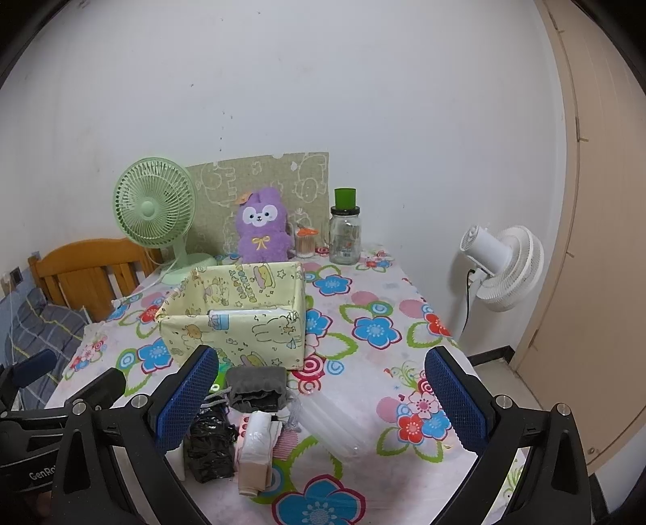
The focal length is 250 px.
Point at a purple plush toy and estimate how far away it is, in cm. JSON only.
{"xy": [261, 221], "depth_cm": 59.6}
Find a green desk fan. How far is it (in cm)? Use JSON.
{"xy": [153, 201], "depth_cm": 42.5}
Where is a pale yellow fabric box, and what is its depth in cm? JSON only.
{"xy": [209, 298], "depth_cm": 42.3}
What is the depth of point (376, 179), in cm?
66.9
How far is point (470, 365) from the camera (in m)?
0.304
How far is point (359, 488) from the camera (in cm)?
17.3
